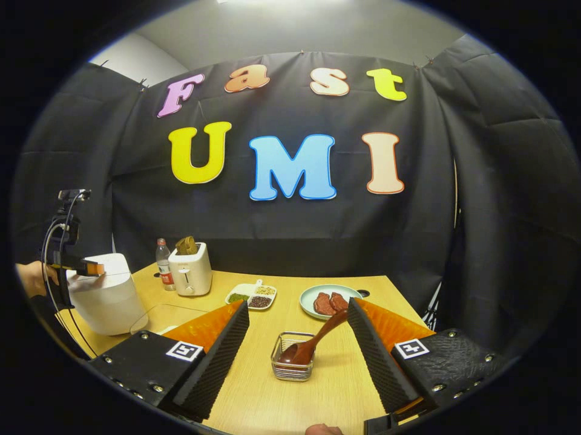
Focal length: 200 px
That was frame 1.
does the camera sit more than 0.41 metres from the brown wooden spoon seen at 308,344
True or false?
false
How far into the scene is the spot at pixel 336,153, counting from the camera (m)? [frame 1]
0.709
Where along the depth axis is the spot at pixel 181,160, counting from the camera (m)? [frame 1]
0.766
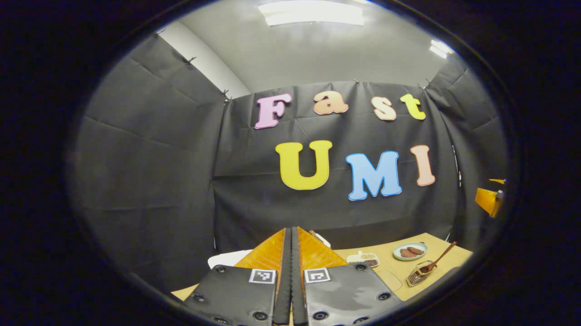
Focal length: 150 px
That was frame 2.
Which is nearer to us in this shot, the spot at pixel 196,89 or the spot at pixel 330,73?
spot at pixel 196,89
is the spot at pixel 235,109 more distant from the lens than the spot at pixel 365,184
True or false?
true
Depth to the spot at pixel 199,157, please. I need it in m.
0.933
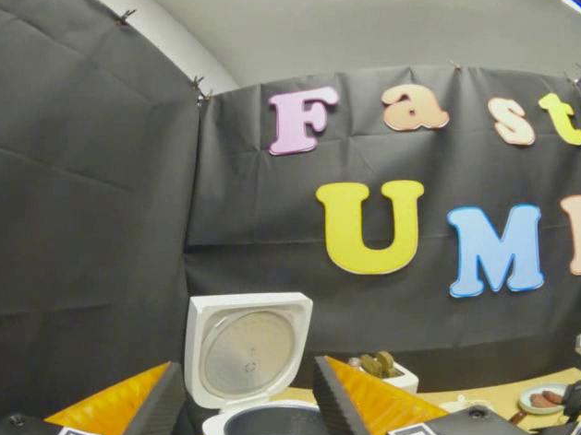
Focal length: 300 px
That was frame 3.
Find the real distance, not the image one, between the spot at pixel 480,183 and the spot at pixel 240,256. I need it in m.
0.929
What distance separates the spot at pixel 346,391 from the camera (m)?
0.105
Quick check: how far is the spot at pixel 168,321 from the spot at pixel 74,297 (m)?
0.466
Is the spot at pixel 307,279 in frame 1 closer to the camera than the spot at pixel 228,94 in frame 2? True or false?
true
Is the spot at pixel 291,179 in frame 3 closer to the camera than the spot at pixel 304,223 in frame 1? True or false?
false
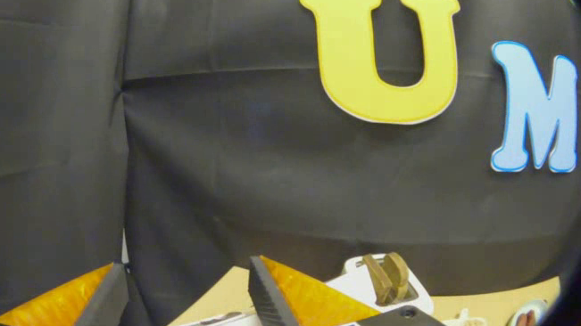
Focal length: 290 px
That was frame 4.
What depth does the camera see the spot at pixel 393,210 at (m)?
0.555
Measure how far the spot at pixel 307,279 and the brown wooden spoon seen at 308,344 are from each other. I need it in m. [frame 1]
0.465
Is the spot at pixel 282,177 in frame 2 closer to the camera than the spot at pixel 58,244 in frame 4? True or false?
false
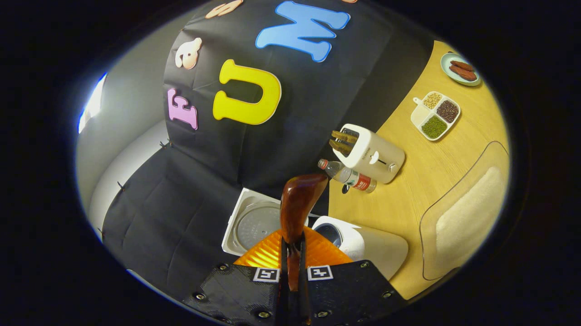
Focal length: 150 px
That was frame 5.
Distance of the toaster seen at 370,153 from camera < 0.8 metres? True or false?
true
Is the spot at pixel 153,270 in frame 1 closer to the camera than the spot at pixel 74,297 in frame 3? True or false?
false
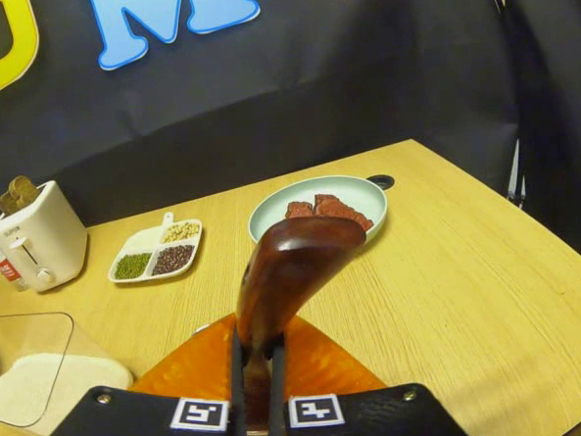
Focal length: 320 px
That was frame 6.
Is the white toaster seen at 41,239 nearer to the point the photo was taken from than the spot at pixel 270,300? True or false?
false
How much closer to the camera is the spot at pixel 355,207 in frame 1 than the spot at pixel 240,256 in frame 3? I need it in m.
0.352
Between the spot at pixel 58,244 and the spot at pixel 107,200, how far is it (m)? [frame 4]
0.195
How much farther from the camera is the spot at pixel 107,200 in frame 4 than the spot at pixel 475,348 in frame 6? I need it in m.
0.408
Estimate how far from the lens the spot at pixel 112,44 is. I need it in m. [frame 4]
0.573
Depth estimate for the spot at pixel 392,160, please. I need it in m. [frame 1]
0.679
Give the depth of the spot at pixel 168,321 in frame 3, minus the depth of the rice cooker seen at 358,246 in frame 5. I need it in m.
0.821
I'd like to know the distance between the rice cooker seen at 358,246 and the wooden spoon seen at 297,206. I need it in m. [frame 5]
0.169
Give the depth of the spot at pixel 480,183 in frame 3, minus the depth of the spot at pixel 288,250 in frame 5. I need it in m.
0.774
